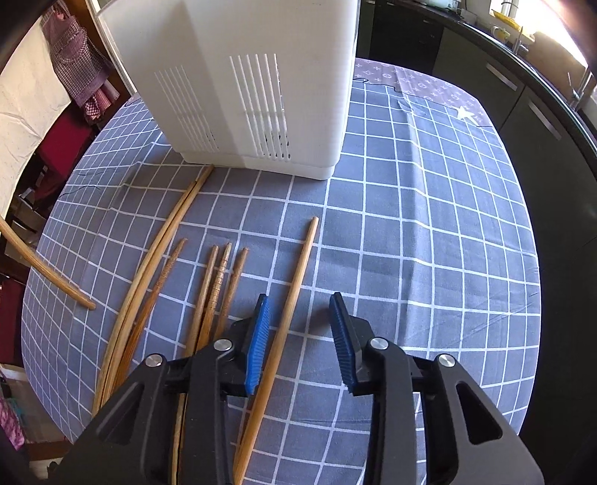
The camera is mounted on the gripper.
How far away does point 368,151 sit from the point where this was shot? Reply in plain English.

The distance from the camera to point 368,151 is 17.0 centimeters.

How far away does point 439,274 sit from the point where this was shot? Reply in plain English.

The distance from the camera to point 439,274 is 13.0 centimeters.

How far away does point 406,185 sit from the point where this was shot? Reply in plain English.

The distance from the camera to point 406,185 is 15.4 centimeters.

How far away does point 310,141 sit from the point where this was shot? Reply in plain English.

The distance from the camera to point 310,141 is 12.3 centimeters.

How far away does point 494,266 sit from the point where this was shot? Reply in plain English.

The distance from the camera to point 494,266 is 12.7 centimeters.

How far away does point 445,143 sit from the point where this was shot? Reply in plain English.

The distance from the camera to point 445,143 is 17.4 centimeters.

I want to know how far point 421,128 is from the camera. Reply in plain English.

Point 421,128 lies at roughly 18.1 centimeters from the camera.

